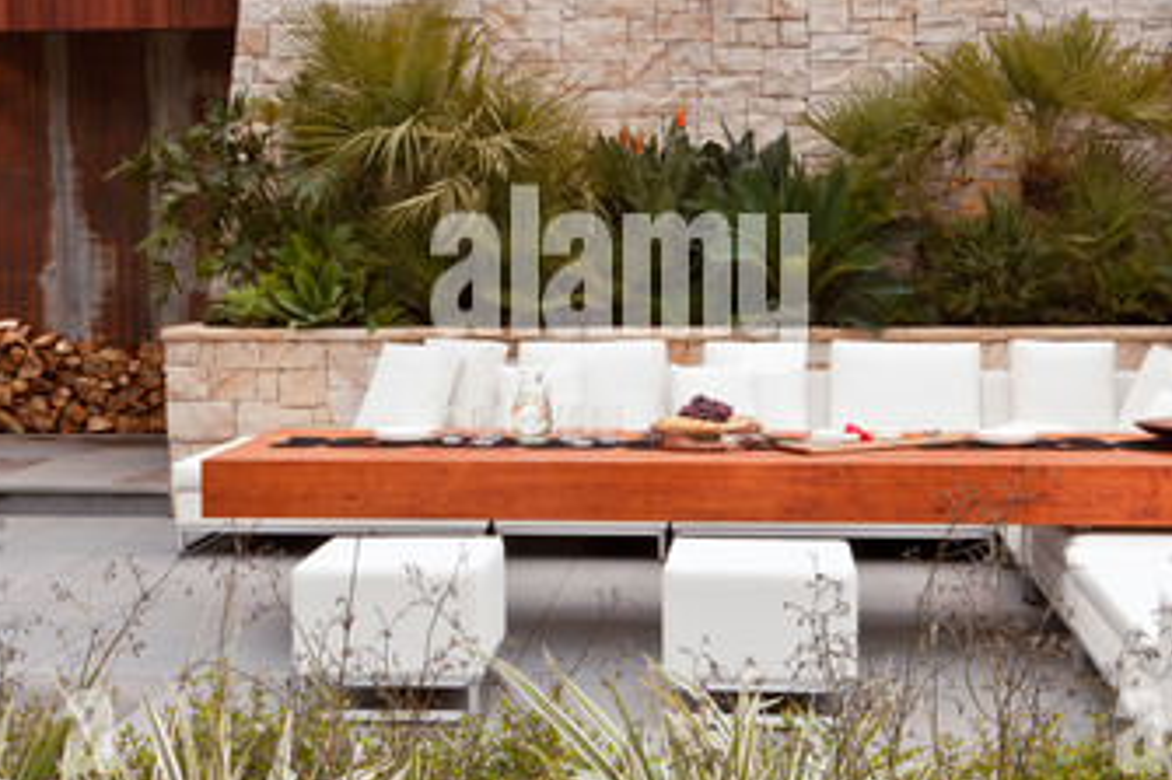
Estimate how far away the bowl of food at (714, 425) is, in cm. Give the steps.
Edge pixels: (649, 433), (764, 433)
Actual size ≈ 37.5 cm
Size in the image = 764 − 649 = 115 px
Focal length ≈ 1500 px
Depth = focal length × actual size ÷ size in the image = 1500 × 37.5 ÷ 115 = 489.1 cm
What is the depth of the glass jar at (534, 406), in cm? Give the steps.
Edge pixels: (531, 368), (531, 444)
Actual size ≈ 24.5 cm
Size in the image = 444 − 368 = 76 px
Depth = focal length × actual size ÷ size in the image = 1500 × 24.5 ÷ 76 = 483.6 cm
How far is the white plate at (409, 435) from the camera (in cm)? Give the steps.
Edge pixels: (374, 434), (436, 434)
Actual size ≈ 20.8 cm
Size in the image = 436 − 374 = 62 px
Depth = focal length × actual size ÷ size in the image = 1500 × 20.8 ÷ 62 = 503.2 cm
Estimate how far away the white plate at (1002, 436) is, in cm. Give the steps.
Edge pixels: (974, 437), (1038, 437)
Actual size ≈ 20.9 cm
Size in the image = 1038 − 974 = 64 px
Depth = focal length × actual size ÷ size in the image = 1500 × 20.9 ÷ 64 = 489.8 cm
